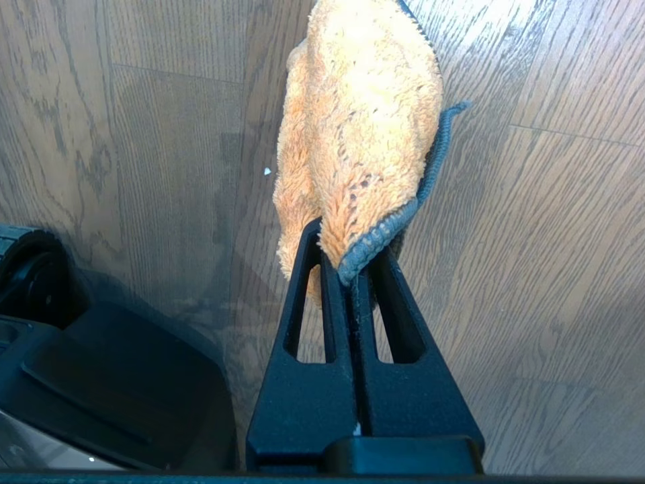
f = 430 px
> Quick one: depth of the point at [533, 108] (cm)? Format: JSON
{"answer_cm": 40.9}
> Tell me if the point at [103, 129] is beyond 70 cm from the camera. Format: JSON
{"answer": false}
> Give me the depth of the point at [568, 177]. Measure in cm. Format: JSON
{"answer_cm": 44.1}
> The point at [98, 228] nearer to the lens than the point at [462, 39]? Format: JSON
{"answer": false}
